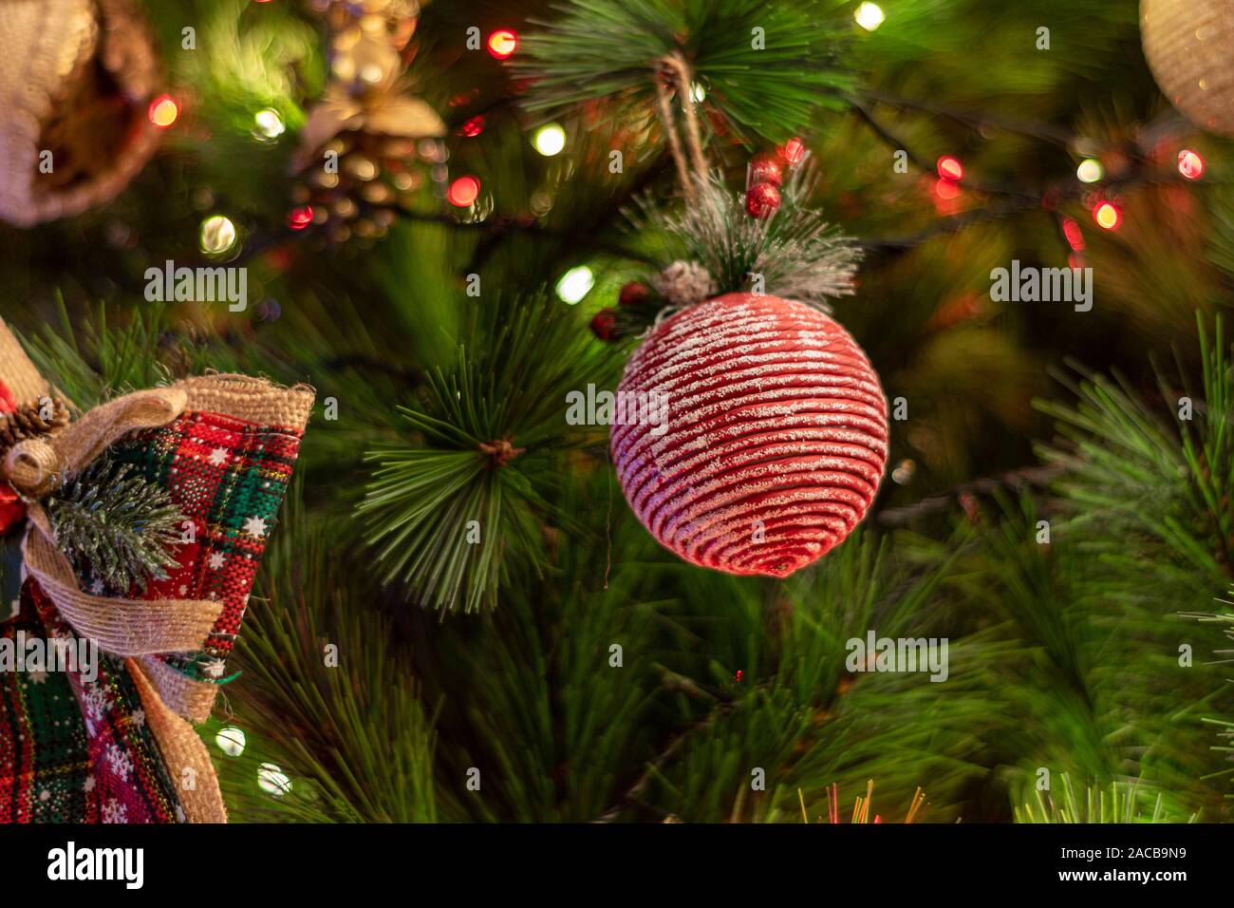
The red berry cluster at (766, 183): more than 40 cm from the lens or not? Yes.
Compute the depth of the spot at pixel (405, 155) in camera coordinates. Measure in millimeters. 650 mm from the camera.
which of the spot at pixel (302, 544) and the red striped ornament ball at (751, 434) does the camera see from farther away The spot at pixel (302, 544) is the farther one.
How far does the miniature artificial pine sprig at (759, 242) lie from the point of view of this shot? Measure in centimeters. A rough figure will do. 56 cm, roughly.
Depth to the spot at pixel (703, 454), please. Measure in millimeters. The depth is 507 mm.
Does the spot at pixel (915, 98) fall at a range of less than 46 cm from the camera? No.
